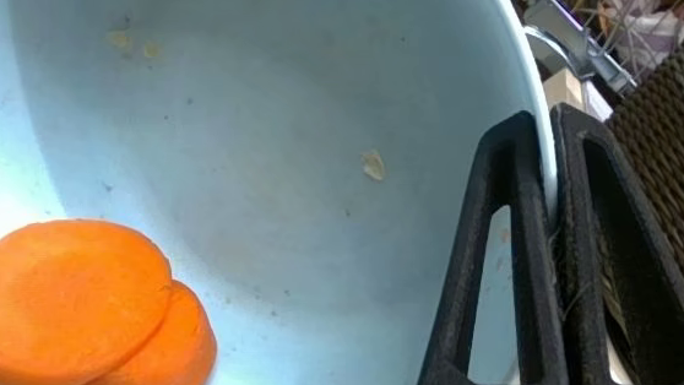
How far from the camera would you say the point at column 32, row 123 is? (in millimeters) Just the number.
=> 233
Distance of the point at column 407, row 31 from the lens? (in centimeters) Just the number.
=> 19.6
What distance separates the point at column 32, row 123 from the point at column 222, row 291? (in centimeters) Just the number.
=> 7.0
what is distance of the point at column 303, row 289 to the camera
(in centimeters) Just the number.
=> 24.1
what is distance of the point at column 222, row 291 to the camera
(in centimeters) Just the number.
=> 24.5
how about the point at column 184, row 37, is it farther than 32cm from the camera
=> No
